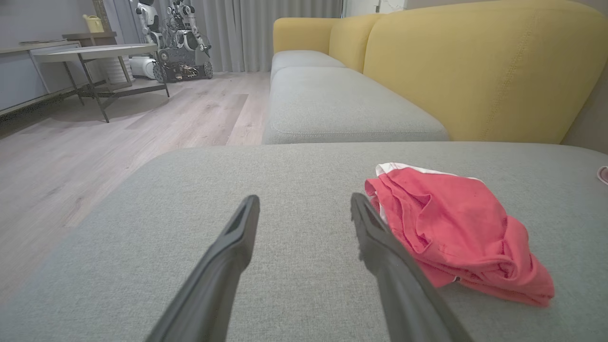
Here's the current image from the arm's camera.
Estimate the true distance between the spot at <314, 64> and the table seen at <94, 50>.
Looks like 150 centimeters.
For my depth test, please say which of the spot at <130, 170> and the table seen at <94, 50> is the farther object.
I think the table seen at <94, 50>.
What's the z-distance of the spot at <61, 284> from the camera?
About 22 centimeters.
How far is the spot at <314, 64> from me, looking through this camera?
It's about 171 centimeters away.
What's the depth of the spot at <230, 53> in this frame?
The spot at <230, 53> sits about 335 centimeters away.
